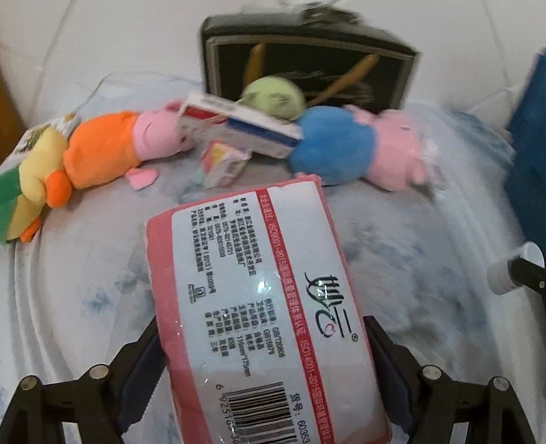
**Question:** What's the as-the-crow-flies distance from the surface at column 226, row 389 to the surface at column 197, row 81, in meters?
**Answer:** It comes to 0.582 meters.

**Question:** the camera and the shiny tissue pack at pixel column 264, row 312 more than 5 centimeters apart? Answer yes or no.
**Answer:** Yes.

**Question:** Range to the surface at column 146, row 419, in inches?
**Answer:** I'd say 6.9 inches.

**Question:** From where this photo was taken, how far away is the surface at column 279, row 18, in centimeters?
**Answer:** The camera is 27.6 centimeters from the surface at column 279, row 18.

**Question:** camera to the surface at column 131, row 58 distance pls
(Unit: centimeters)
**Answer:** About 43.8 centimeters.

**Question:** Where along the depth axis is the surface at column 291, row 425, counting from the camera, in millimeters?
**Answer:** Looks like 71 millimeters.

